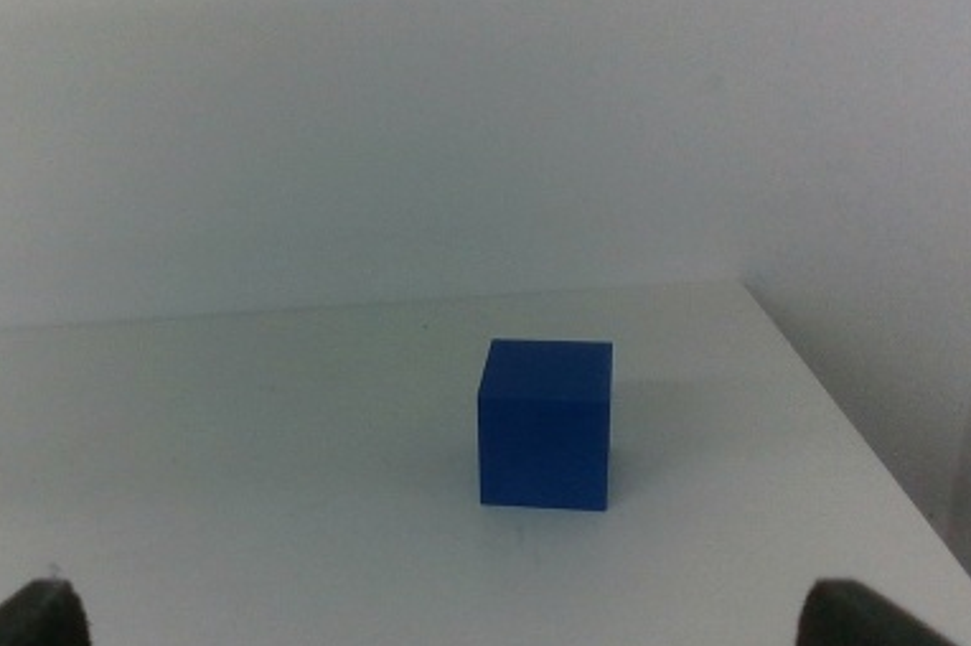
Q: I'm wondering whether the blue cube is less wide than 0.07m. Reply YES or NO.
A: YES.
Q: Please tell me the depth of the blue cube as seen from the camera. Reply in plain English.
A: From the lens, the blue cube is about 0.448m away.
